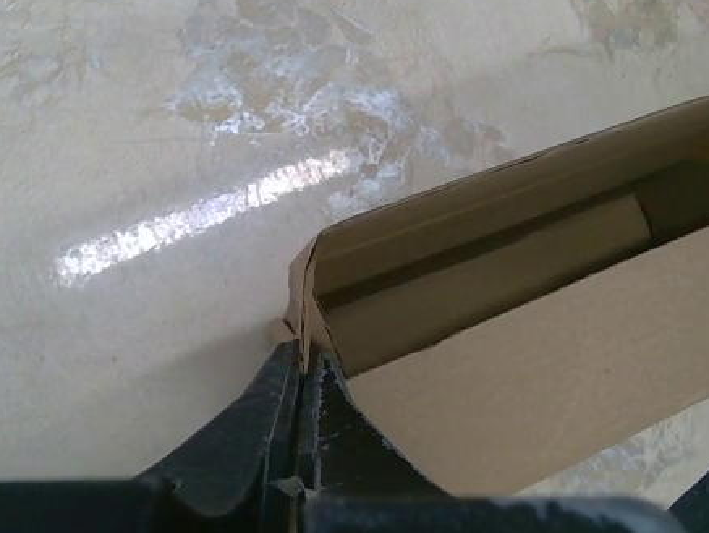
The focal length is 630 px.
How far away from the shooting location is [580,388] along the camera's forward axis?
0.570 feet

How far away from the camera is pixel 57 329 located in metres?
0.219

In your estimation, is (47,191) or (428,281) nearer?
(47,191)

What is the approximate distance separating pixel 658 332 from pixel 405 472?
5.06 inches

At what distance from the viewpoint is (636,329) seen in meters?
0.179

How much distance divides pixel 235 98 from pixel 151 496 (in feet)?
0.780

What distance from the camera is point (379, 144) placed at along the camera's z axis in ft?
0.920

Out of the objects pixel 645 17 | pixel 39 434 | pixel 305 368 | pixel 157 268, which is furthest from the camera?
pixel 645 17

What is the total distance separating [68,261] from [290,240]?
84mm

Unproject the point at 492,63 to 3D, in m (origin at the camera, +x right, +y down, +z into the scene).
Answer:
(0.069, -0.100, 0.312)

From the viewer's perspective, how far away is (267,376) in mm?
121

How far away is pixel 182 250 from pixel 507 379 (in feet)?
0.436

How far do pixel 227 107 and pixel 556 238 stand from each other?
0.157 metres

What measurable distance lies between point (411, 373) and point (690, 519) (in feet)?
0.810

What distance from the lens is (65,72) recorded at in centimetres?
23.1

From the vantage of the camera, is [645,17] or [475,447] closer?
[475,447]

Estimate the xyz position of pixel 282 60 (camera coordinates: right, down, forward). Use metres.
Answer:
(-0.031, -0.088, 0.267)

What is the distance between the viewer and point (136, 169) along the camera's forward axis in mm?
237

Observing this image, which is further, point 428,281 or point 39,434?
point 428,281

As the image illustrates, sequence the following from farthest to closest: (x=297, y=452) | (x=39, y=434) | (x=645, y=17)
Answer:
1. (x=645, y=17)
2. (x=39, y=434)
3. (x=297, y=452)

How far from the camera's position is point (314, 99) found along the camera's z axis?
0.271 meters

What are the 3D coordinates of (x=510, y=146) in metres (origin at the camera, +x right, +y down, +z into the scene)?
(0.076, -0.059, 0.310)

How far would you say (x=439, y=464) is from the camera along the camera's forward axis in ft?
0.536
